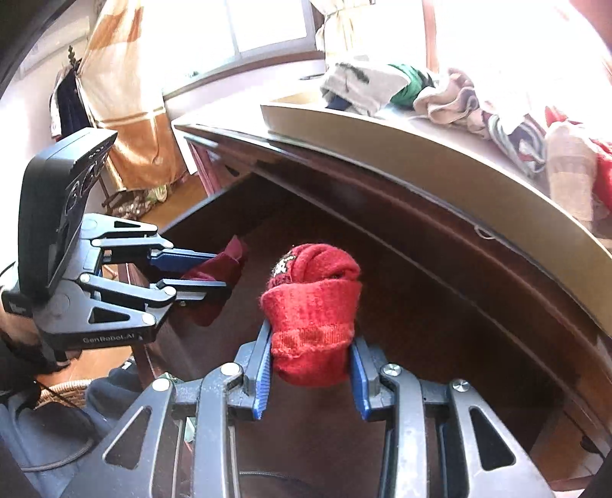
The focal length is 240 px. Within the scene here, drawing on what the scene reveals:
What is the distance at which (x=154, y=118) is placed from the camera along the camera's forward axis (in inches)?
48.89

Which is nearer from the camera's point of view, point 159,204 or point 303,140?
point 303,140

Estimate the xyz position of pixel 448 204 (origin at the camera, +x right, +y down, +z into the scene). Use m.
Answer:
(0.077, -0.033, 0.110)

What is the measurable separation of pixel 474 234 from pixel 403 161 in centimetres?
5.8

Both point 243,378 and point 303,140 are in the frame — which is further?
point 303,140

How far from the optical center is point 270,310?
3.65 inches

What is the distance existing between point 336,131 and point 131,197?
2.234m

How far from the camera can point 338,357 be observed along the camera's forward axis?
8.7 cm

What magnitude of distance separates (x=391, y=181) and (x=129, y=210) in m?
2.226

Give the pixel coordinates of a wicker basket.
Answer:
(69,390)

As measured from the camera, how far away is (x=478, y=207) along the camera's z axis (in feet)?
0.312

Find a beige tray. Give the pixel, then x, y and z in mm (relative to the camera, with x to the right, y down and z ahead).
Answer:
(421, 153), at (62, -60, 108)

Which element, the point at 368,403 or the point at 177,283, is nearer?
the point at 368,403

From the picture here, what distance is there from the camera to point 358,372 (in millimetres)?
75

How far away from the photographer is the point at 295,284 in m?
0.091

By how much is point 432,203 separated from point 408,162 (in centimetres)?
2.7

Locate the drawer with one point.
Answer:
(439, 307)

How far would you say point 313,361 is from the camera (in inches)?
3.39

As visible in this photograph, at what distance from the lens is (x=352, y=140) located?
0.142 meters

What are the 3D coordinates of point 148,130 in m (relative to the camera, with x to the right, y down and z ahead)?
(-1.202, -0.998, 1.239)
